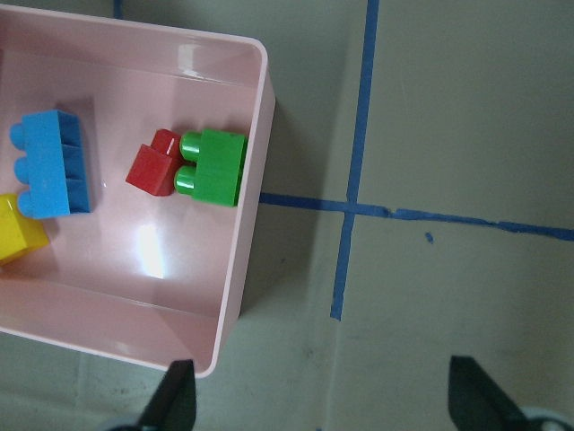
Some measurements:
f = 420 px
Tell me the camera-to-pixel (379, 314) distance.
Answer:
It's roughly 38.2 cm from the lens.
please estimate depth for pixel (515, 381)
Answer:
Somewhere near 37.1 cm.
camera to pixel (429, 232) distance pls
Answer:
The depth is 37.3 cm.
